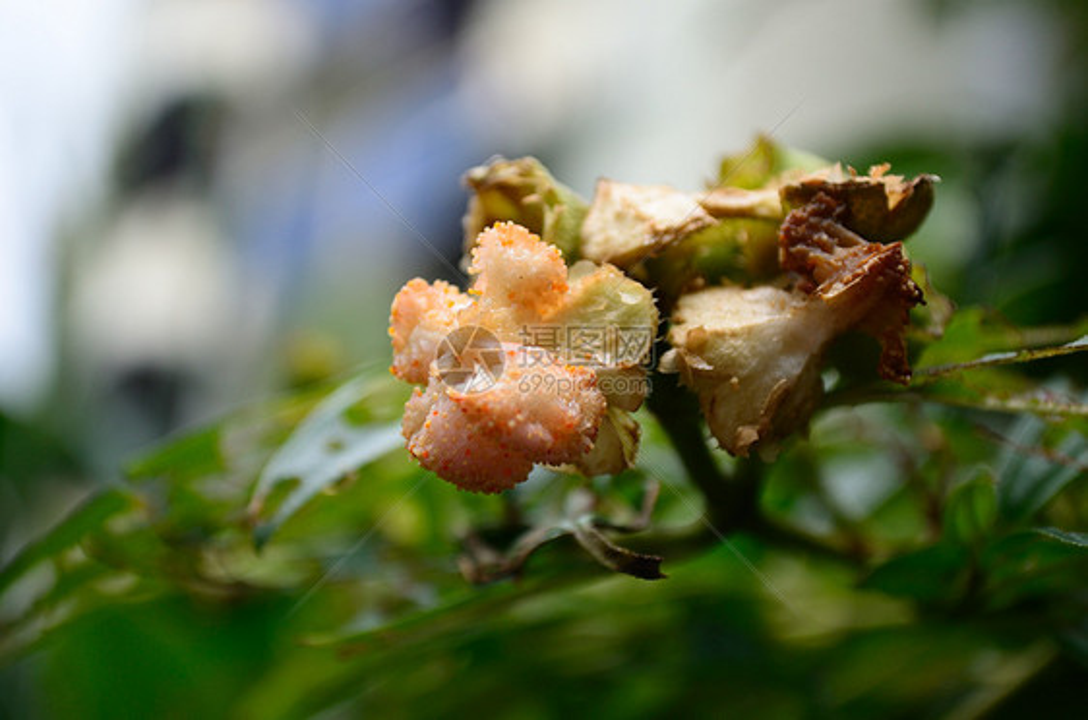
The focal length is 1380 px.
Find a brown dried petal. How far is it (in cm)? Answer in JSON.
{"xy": [870, 200], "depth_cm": 14.4}
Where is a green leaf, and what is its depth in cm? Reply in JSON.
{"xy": [324, 453], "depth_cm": 17.3}
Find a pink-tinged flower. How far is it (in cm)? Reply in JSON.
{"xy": [512, 374], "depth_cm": 13.2}
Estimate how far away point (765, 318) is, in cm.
14.2
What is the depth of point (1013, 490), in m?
0.173
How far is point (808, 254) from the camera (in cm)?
14.1
